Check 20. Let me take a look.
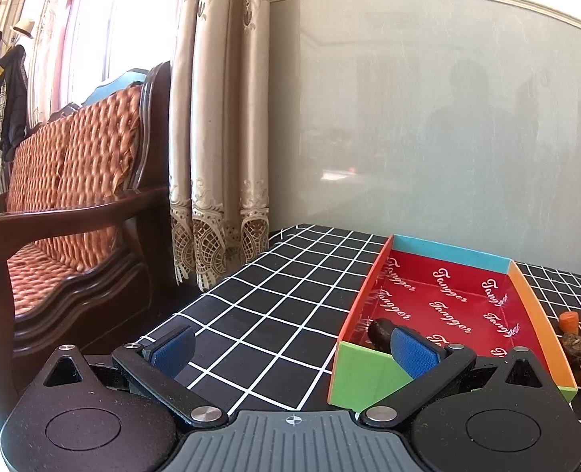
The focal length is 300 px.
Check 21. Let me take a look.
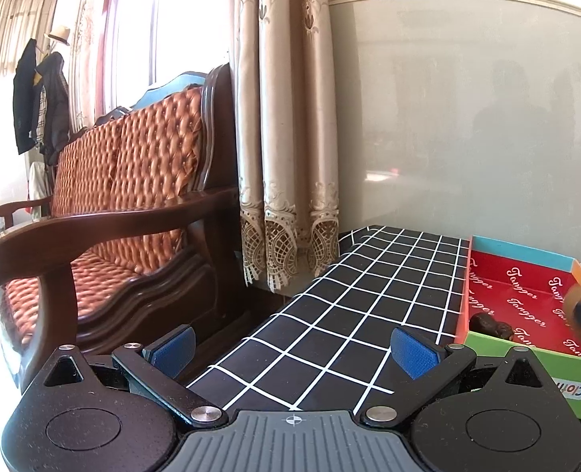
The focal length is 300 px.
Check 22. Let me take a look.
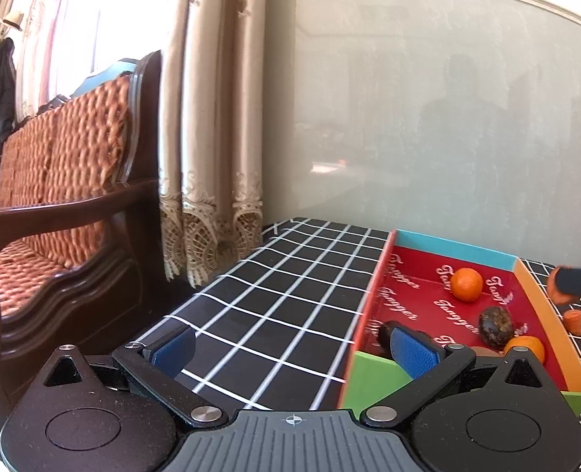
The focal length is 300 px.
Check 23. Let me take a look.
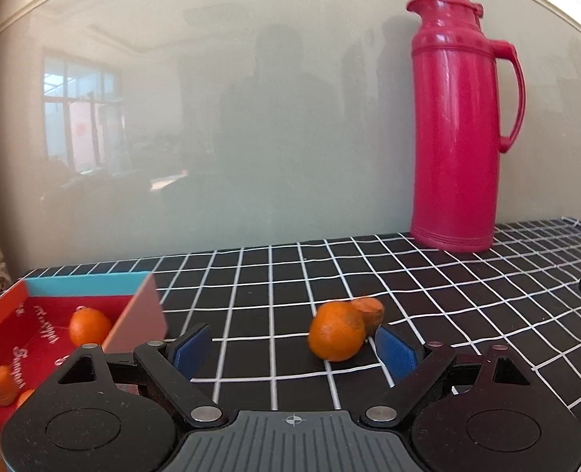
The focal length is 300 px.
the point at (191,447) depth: 4.6 centimeters.
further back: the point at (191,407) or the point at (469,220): The point at (469,220).
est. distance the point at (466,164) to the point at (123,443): 39.7 centimeters.
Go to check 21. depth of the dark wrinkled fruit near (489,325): 19.0 centimeters.
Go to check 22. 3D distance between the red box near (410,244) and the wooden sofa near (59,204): 51.6 centimeters.
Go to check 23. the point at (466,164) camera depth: 31.8 centimeters.
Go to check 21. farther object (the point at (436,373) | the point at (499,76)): The point at (499,76).
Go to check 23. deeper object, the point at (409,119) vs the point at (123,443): The point at (409,119).
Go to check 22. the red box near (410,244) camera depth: 32.7 centimeters.
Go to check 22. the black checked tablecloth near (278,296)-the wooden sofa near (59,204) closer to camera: The black checked tablecloth.
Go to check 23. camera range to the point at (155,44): 33.9 centimeters.
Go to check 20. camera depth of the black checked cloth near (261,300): 30.2 centimeters.
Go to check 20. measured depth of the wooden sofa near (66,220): 39.0 centimeters.
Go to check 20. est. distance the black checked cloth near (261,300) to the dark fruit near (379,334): 13.9 centimeters.
